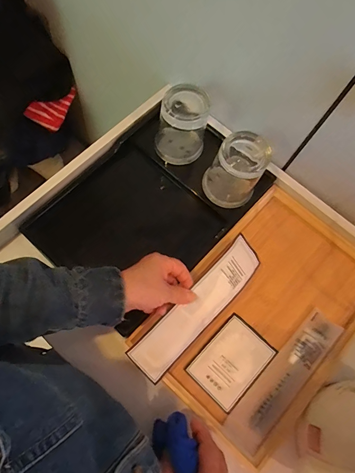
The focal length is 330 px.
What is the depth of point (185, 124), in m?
0.467
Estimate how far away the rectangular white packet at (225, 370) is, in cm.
44.9
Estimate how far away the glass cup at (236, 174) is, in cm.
48.2
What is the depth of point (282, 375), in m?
0.431
